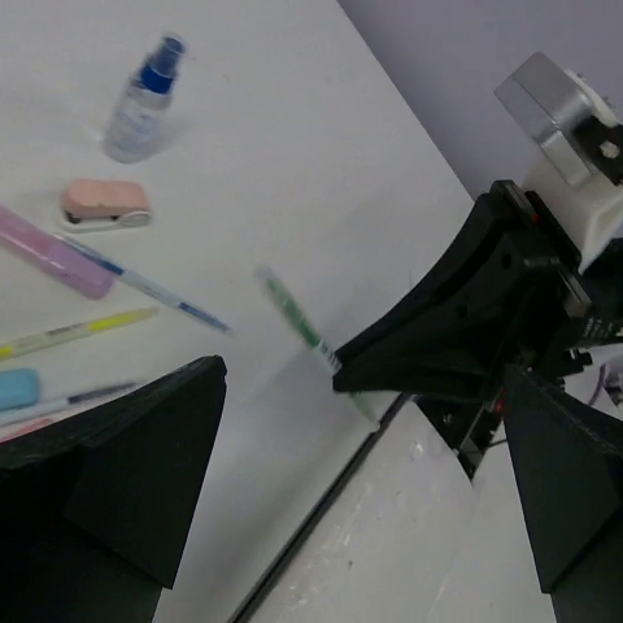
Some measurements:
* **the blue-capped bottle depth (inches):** 16
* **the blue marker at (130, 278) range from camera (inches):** 16
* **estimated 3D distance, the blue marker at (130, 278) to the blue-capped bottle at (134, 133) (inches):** 4
